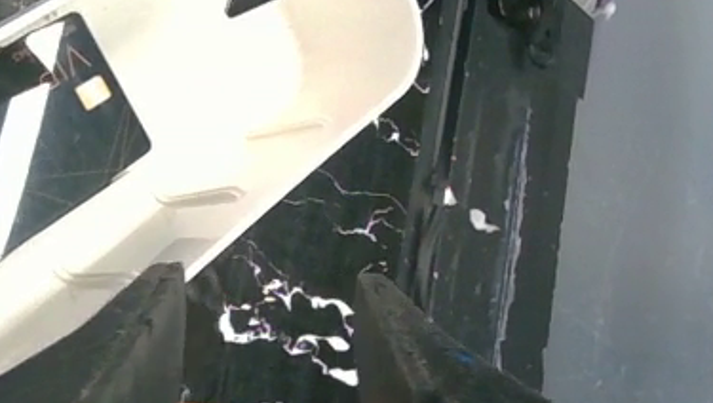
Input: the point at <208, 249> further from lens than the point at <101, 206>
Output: no
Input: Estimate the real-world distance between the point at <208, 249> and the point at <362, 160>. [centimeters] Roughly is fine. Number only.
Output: 18
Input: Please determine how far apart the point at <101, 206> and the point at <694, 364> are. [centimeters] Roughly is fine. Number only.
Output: 56
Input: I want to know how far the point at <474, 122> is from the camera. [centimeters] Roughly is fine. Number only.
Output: 52
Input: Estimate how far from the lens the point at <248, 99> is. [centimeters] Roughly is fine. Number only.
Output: 39
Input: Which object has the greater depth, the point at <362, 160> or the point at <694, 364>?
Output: point at <694, 364>
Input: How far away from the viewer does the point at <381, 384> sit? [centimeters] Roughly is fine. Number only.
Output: 13
